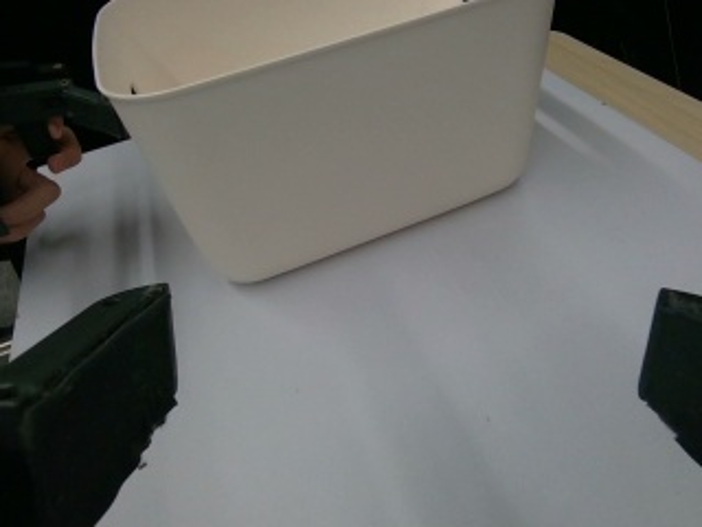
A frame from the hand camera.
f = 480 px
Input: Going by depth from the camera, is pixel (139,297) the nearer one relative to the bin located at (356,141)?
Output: Yes.
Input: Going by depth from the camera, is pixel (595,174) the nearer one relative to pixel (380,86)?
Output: No.
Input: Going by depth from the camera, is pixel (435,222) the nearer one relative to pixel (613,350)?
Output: No.
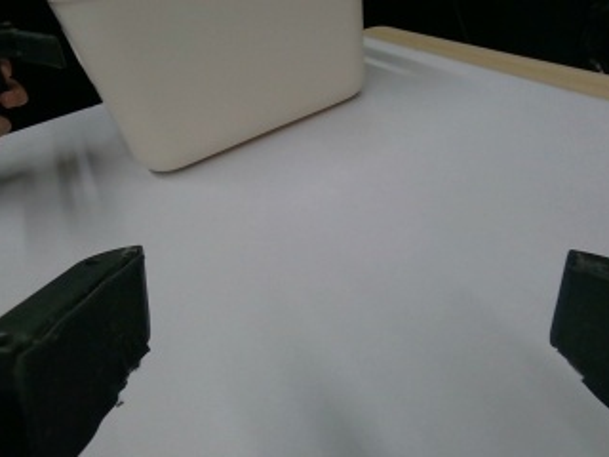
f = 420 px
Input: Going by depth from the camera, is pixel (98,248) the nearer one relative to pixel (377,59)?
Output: Yes.
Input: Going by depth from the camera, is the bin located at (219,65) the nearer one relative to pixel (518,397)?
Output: No.
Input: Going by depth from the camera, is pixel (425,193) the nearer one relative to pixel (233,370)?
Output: No.
